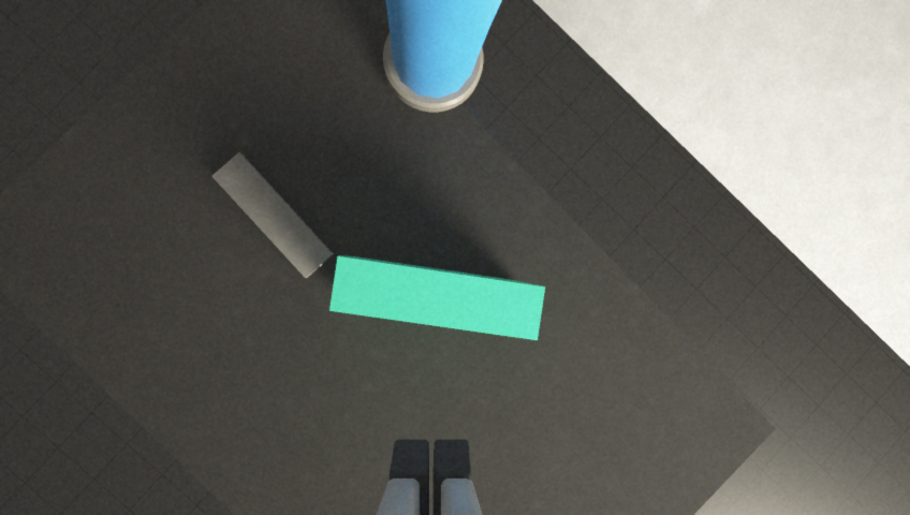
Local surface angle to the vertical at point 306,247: 90°
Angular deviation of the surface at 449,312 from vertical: 90°
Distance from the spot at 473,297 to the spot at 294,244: 19.2 centimetres
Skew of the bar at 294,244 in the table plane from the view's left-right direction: 48°
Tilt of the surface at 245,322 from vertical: 90°
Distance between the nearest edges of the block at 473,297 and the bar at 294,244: 1.7 centimetres
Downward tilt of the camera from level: 86°
